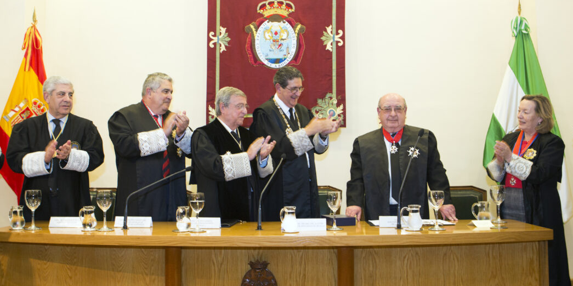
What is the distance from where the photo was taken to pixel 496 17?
211 inches

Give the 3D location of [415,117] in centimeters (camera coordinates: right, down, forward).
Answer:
(133, -26, 536)

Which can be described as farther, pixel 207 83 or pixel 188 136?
pixel 207 83

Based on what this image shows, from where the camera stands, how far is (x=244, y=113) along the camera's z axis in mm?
3463

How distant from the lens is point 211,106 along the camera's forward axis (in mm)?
5283

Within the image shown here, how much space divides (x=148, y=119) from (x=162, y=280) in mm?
1368

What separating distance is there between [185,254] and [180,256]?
0.20 ft

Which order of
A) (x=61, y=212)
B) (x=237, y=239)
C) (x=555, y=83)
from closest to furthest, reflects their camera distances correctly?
1. (x=237, y=239)
2. (x=61, y=212)
3. (x=555, y=83)

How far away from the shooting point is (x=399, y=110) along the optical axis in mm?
3604

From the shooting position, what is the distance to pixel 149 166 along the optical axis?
357 cm

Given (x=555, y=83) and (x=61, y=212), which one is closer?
(x=61, y=212)

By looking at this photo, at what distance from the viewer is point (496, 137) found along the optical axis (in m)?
4.93

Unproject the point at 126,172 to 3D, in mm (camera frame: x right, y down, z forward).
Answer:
(-1120, 206, 3591)

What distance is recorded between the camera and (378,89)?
5.39 m

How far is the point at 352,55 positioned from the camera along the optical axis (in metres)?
5.41

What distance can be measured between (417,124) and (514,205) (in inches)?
65.7

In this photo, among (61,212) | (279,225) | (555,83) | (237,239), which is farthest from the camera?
(555,83)

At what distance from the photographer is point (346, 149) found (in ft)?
17.6

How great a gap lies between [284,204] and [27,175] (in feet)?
5.74

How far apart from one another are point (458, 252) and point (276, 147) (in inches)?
50.5

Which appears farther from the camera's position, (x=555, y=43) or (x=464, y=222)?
(x=555, y=43)

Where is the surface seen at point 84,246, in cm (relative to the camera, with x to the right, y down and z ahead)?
(-109, 56, 277)

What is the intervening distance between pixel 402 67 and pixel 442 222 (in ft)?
8.88
